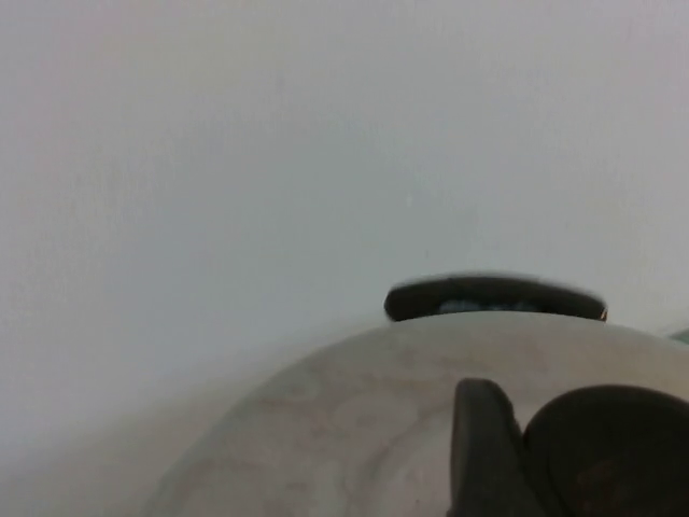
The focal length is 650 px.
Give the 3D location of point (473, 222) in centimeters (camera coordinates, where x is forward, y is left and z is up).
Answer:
(39.4, -8.1, 2.7)

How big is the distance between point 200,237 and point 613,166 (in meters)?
0.258

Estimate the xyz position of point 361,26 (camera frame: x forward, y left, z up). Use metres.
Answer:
(0.305, -0.010, 0.113)

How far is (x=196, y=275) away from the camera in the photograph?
0.338 metres

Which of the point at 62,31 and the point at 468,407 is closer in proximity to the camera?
the point at 468,407

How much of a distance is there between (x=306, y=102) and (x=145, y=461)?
23.1cm

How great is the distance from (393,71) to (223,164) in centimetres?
9.6

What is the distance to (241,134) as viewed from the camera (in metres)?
0.309

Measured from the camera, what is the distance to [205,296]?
34.7 cm

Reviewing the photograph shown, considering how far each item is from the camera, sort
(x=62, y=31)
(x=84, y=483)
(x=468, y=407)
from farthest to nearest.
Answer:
(x=84, y=483) > (x=62, y=31) > (x=468, y=407)

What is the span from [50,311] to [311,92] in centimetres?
16.4

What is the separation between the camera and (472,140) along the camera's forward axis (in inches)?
14.28

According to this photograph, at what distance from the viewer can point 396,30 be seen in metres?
0.313

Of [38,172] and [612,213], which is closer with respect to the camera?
[38,172]

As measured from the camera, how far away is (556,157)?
0.389 meters

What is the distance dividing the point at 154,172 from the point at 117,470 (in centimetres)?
18.6

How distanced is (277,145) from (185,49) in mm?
63

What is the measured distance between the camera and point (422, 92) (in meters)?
0.335

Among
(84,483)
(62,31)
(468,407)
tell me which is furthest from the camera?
(84,483)

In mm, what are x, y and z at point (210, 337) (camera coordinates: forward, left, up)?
(361, 72, -39)

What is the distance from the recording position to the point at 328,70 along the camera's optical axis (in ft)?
1.016

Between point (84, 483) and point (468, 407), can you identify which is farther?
point (84, 483)

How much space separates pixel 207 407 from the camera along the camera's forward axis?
1.272 feet
